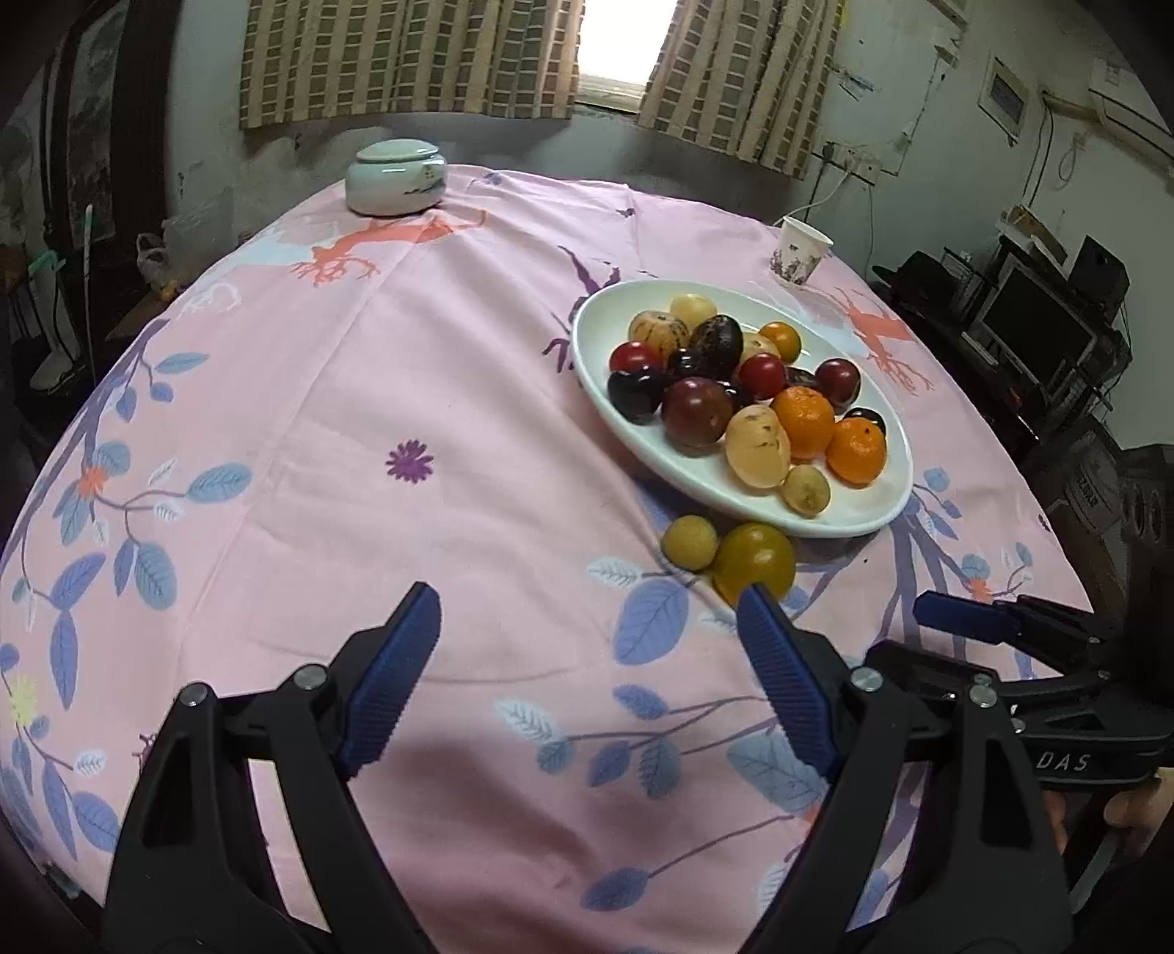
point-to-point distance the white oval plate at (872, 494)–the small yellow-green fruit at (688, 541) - 156 mm
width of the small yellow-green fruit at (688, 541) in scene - 26 mm
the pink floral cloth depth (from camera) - 274 mm
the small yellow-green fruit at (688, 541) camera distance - 196 mm
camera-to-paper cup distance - 468 mm
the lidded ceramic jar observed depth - 421 mm
